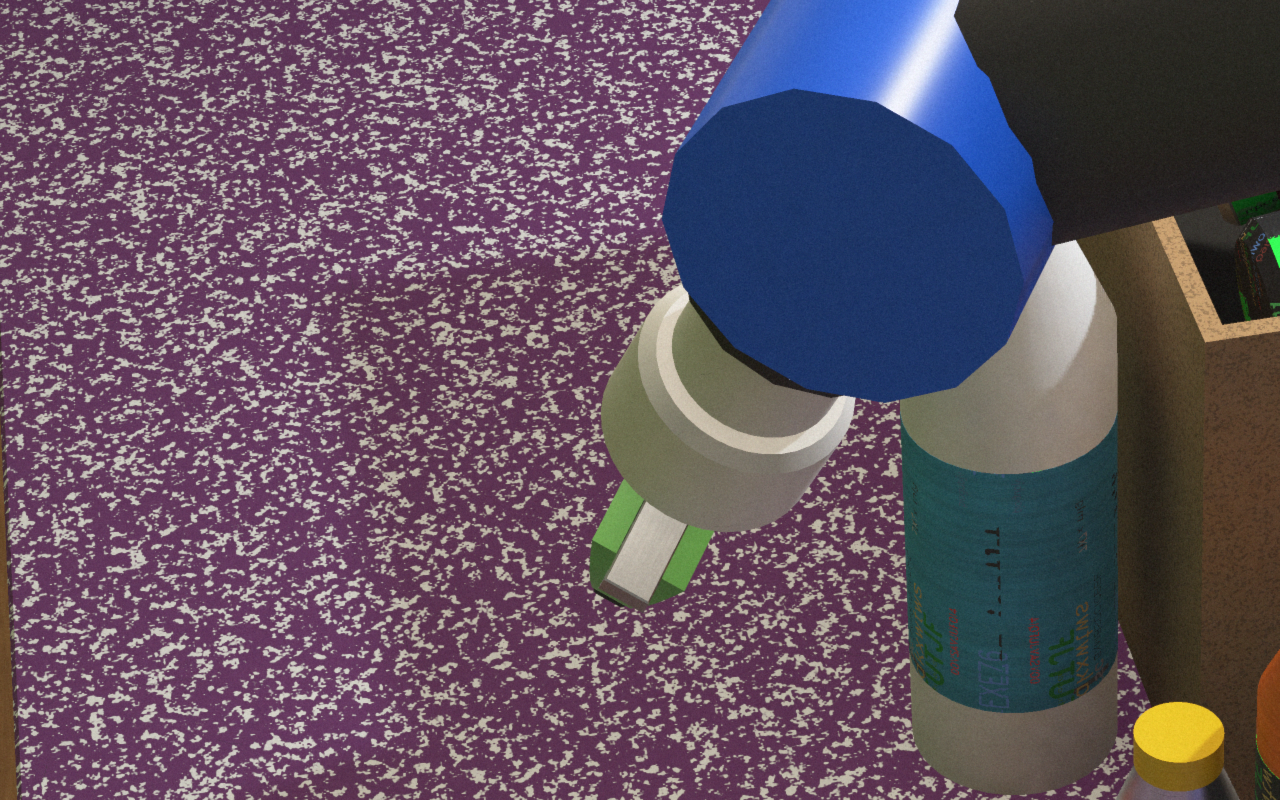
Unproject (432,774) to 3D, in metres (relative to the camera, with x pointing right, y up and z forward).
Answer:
(-0.077, -0.139, 1.685)

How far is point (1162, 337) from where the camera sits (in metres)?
1.568

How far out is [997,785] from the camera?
165.4cm

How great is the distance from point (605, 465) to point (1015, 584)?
274 millimetres

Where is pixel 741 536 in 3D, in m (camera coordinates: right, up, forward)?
(0.040, -0.054, 1.783)

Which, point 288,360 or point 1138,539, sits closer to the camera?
point 1138,539

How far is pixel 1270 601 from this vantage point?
1.575 meters

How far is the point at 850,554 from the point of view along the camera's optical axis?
1770mm

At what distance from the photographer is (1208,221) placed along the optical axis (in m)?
1.729

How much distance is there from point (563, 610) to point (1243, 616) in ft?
0.977

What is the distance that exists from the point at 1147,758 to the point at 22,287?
2.100 ft

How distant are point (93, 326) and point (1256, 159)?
2.980 feet

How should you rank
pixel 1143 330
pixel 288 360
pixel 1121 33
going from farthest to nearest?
pixel 288 360 > pixel 1143 330 > pixel 1121 33

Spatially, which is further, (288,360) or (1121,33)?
(288,360)

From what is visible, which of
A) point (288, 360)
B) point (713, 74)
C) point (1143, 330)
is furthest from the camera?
point (713, 74)

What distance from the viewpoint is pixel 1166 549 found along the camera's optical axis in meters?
1.617

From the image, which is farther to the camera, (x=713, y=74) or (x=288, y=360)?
(x=713, y=74)

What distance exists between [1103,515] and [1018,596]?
4.1 centimetres

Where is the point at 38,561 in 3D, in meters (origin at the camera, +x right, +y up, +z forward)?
(-0.238, -0.064, 1.799)

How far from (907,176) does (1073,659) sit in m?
0.555

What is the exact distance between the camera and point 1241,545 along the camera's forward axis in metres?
1.557

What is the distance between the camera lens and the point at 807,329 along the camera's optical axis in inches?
44.71

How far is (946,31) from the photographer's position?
1112mm
